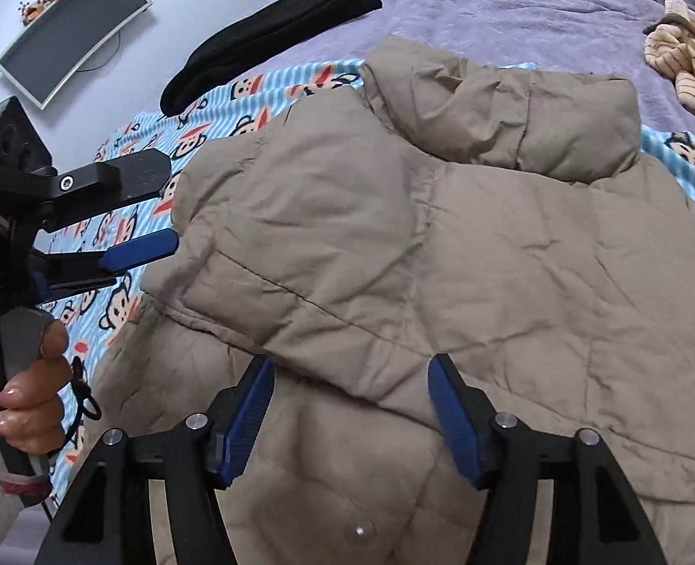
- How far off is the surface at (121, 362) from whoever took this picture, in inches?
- I'd say 8.4 in.
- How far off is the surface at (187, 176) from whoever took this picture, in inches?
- I'd say 10.2 in.
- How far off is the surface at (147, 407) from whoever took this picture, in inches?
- I'd say 7.2 in.
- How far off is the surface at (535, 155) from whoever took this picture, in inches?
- I'd say 6.5 in.
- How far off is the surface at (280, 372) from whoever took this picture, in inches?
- I'd say 6.9 in.
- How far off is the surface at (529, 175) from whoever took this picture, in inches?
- I'd say 6.5 in.
